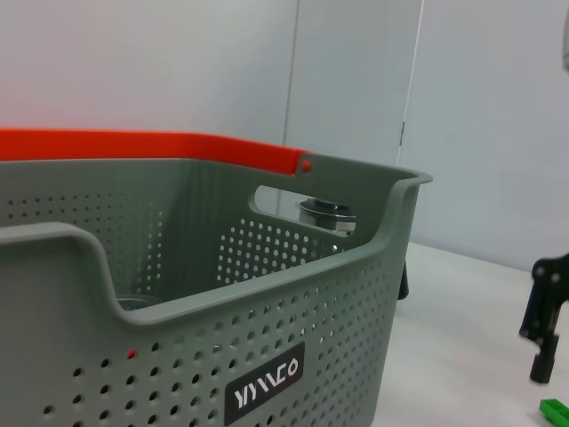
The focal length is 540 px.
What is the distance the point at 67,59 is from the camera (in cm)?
42.2

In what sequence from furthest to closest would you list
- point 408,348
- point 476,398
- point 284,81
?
point 284,81, point 408,348, point 476,398

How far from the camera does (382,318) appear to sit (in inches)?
14.26

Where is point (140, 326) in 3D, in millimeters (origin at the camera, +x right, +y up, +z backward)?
(-48, -38, -187)

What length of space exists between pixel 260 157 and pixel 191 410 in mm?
294

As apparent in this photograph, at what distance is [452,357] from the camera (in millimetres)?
541

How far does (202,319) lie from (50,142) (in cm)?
26.5

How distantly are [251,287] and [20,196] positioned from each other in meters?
0.254

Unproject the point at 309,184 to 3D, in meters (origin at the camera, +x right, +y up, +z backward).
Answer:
(0.026, 0.027, -0.455)

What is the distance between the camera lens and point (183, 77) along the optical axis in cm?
51.7

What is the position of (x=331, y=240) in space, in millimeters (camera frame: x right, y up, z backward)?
(43, -19, -446)

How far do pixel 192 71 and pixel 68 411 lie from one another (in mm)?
397

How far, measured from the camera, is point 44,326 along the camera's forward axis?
16.8 cm

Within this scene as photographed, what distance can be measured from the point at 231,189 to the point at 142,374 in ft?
1.027

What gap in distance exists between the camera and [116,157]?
46.0 cm

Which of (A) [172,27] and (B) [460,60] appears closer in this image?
(A) [172,27]

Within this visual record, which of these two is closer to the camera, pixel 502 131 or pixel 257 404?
pixel 257 404

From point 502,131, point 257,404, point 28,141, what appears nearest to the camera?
point 257,404

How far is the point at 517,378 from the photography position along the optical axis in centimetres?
51.1

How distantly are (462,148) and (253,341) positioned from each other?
74.6 centimetres

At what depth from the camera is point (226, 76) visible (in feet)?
1.837

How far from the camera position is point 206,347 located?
224 millimetres

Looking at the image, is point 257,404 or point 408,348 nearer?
point 257,404
